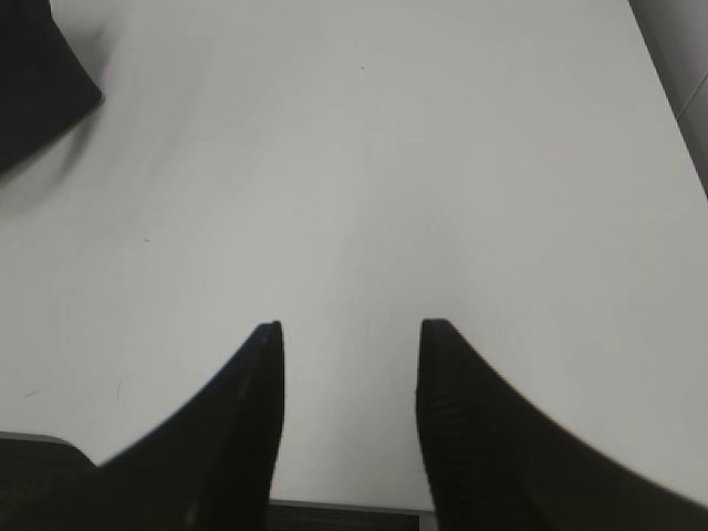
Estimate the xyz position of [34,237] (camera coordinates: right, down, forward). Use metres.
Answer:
(-0.232, -0.006, 0.395)

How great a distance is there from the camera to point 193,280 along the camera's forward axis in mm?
381

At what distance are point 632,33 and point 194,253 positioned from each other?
490 millimetres

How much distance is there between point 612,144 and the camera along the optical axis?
0.472 metres

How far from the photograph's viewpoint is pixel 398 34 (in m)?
0.548

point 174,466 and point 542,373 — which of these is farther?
point 542,373

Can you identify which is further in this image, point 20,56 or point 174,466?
point 20,56

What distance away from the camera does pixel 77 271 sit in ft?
1.249

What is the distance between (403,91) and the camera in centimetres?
50.1

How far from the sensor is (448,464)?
0.096 metres

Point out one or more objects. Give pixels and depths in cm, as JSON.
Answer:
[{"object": "lunch bag", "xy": [39, 79], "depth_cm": 40.7}]

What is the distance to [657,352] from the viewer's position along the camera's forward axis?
36.3 cm

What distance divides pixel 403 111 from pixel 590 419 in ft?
0.954

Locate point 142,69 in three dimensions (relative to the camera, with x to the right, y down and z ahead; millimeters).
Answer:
(-197, -162, 502)

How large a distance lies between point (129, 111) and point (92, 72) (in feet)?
0.217

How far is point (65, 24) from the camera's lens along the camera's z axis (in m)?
0.534

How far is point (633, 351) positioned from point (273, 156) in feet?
0.993

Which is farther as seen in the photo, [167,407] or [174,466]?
[167,407]
